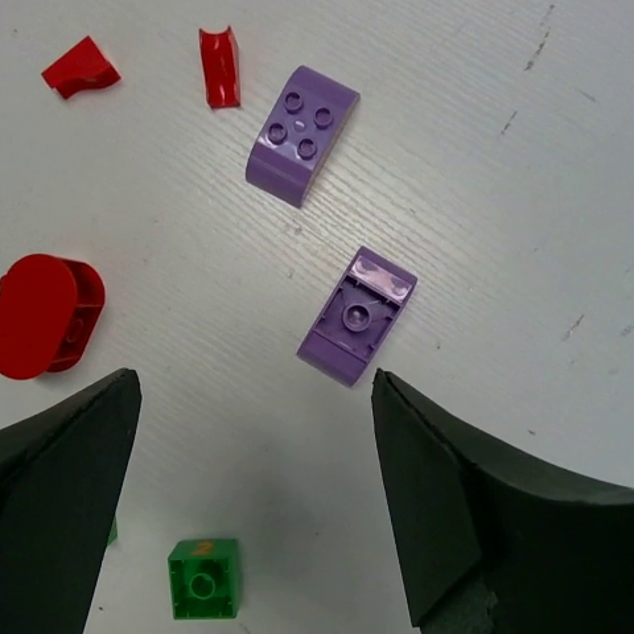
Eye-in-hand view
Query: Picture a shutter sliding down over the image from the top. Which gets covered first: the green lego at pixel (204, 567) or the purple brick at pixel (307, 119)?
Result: The purple brick.
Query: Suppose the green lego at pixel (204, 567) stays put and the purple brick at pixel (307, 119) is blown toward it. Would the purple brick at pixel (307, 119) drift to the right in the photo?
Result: No.
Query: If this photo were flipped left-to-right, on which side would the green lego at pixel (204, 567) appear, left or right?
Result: Right.
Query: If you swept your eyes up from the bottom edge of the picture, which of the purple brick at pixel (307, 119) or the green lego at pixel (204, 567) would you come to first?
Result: The green lego.
